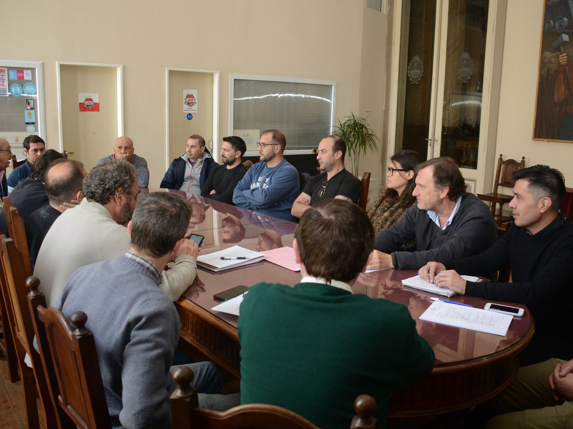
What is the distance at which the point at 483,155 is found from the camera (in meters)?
7.25

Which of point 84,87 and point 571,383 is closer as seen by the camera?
point 571,383

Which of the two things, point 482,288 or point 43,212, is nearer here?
point 482,288

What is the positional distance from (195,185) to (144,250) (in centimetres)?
373

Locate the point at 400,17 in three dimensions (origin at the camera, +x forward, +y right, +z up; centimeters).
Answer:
(816, 182, 316)

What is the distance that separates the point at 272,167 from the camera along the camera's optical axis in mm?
4382

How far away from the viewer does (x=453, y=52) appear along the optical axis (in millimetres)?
7489

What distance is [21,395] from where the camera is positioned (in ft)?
8.22

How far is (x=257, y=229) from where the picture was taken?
3.02m

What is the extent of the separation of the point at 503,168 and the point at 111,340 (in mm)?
6731

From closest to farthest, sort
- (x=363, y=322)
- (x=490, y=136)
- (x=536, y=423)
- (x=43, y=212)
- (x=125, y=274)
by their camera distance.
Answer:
1. (x=363, y=322)
2. (x=125, y=274)
3. (x=536, y=423)
4. (x=43, y=212)
5. (x=490, y=136)

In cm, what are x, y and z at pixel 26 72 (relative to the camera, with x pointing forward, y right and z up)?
(552, -285, 156)

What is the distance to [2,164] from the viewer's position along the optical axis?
4229mm

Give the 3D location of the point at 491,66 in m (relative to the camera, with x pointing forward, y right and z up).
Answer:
(7.02, 2.81, 2.03)

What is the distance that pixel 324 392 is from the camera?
1.09m

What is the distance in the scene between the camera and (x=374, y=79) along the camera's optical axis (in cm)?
835

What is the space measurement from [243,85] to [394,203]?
4.43 metres

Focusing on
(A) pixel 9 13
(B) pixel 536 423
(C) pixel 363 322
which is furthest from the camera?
(A) pixel 9 13

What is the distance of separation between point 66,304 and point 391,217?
2.14 metres

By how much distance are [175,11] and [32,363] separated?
5.60 metres

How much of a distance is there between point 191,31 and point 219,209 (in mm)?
3697

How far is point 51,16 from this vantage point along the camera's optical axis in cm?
553

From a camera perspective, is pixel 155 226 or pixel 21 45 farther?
pixel 21 45
